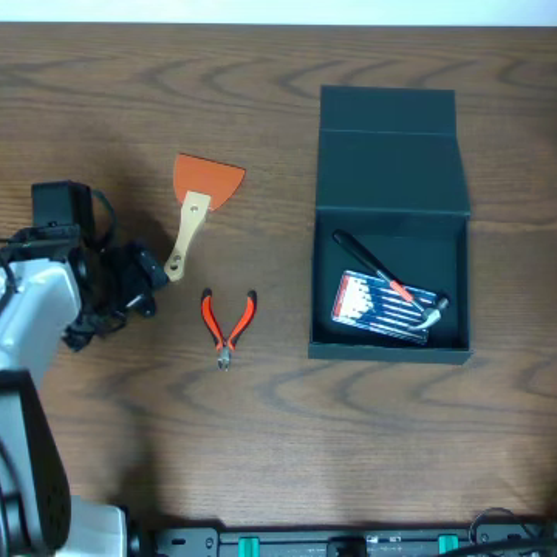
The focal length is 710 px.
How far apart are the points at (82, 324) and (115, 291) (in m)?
0.063
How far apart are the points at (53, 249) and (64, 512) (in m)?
0.239
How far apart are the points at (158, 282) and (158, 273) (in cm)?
1.1
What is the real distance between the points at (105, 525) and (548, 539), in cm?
44.3
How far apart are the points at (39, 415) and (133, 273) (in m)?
0.360
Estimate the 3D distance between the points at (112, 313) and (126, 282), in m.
0.038
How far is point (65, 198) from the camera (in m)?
0.696
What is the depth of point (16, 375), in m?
0.450
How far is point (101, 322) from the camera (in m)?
0.803
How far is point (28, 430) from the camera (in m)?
0.443
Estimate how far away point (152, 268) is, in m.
0.831
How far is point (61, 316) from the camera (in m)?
0.592
